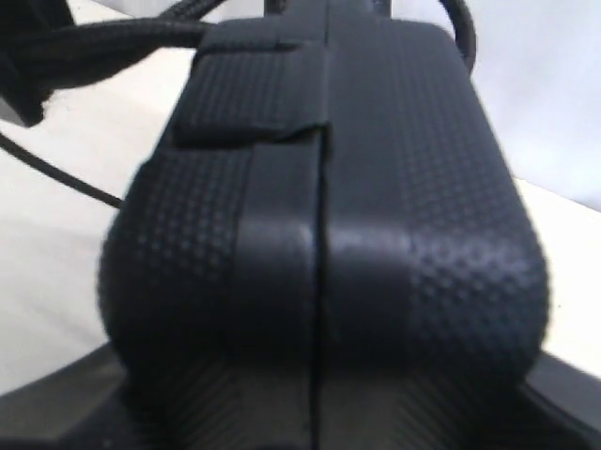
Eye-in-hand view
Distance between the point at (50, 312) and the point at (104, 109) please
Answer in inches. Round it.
8 inches
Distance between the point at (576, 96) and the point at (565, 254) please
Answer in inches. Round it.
6 inches
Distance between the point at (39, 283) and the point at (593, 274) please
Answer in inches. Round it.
17 inches
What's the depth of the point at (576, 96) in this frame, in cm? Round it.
44 centimeters
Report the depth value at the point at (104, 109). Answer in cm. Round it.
39 centimeters
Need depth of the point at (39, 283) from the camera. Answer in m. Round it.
0.27 meters
